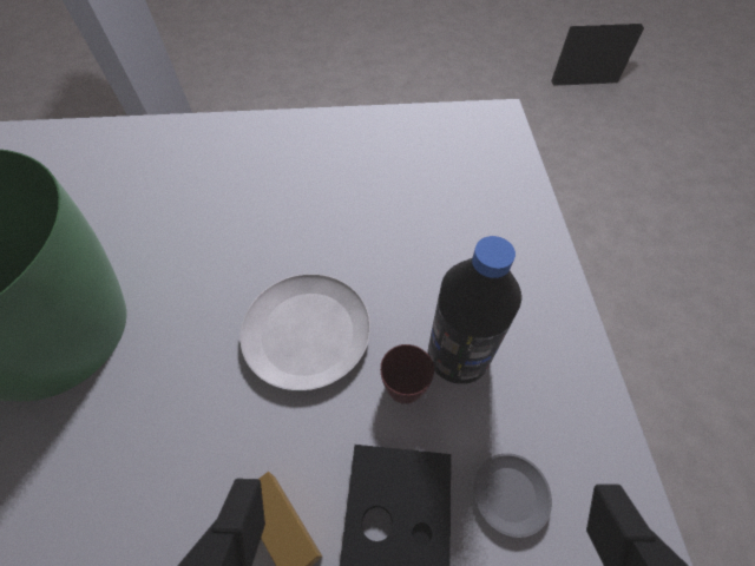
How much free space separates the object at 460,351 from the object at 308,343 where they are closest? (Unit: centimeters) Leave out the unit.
7
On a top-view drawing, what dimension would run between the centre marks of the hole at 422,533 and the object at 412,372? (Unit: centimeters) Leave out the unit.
14
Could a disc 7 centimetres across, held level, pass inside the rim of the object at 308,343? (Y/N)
Y
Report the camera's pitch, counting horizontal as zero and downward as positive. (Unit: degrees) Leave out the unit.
57
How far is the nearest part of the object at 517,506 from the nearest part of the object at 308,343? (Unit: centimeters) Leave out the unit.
16
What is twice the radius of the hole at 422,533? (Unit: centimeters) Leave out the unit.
2
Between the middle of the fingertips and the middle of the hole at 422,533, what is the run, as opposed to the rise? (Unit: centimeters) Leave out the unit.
2
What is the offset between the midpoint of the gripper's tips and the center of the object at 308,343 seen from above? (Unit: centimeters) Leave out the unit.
23
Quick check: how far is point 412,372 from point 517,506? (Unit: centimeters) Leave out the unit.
16
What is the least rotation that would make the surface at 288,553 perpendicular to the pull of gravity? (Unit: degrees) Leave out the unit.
0
